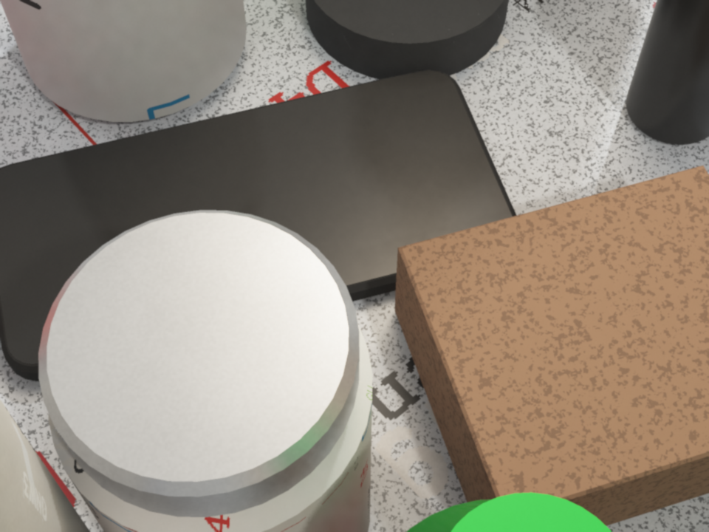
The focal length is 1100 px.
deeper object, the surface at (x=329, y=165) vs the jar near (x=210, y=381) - the surface at (x=329, y=165)
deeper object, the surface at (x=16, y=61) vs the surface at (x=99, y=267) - the surface at (x=16, y=61)
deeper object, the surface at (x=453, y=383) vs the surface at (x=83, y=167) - the surface at (x=83, y=167)
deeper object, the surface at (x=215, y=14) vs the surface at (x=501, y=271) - the surface at (x=215, y=14)
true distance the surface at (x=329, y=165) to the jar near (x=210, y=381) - 0.152m
